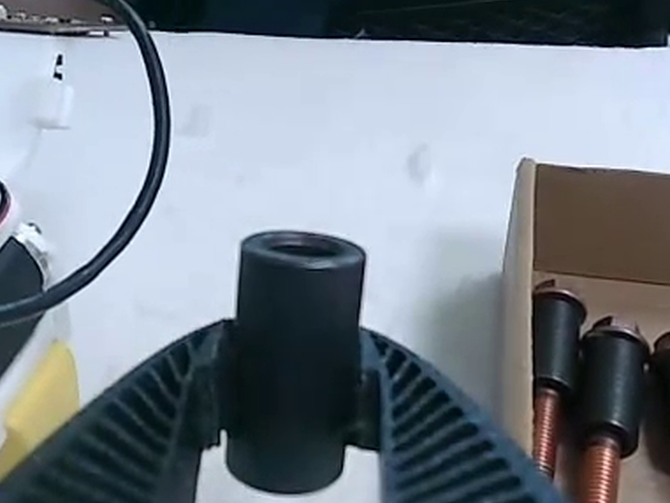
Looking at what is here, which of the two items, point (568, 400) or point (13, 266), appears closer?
point (13, 266)

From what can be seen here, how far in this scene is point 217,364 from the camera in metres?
0.121

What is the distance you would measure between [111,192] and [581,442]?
215mm

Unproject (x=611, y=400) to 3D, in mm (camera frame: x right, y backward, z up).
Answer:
(79, -231, -42)

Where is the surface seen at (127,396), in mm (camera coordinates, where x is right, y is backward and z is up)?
(-28, -109, -20)

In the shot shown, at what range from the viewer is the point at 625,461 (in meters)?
0.234

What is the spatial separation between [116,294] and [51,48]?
0.707ft

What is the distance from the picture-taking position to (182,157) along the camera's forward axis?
359 millimetres

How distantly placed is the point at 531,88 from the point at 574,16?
1.081 ft

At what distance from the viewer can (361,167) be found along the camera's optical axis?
348 mm

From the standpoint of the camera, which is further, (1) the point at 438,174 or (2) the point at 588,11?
(2) the point at 588,11

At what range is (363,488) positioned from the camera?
0.232 m

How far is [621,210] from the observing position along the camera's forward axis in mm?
269

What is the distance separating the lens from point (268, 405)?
12.4cm

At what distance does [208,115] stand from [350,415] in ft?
0.921

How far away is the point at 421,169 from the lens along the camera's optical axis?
1.135 feet

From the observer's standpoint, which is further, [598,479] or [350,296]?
[598,479]

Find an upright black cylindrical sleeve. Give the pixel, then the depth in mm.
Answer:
[298,306], 119 mm
